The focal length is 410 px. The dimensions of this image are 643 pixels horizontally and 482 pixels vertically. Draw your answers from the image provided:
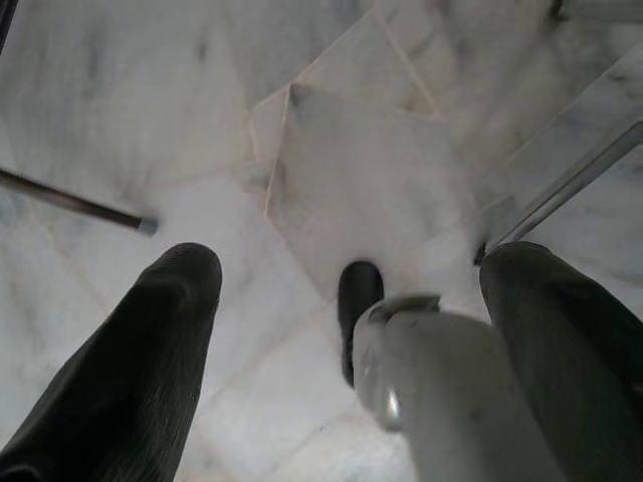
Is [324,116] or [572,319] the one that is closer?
[572,319]

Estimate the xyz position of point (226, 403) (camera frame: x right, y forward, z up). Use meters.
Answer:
(-0.152, 0.634, -0.253)

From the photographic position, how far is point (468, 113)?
2.016 feet

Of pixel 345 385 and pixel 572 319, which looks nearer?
pixel 572 319

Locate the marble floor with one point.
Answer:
(152, 110)

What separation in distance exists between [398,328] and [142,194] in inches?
19.48

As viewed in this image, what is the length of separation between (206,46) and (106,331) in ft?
2.106

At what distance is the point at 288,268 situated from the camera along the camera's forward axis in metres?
0.626

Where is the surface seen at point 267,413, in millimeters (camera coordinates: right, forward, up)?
(-88, 634, -269)

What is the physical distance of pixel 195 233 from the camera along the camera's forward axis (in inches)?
24.59

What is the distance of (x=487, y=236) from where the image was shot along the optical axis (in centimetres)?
62.1

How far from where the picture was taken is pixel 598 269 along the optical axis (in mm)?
622

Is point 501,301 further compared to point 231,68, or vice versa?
point 231,68

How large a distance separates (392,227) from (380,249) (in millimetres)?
38

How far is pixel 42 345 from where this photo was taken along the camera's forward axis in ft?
2.092

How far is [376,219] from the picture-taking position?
622 millimetres

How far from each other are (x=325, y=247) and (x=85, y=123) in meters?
0.407

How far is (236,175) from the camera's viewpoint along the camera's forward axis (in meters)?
0.621
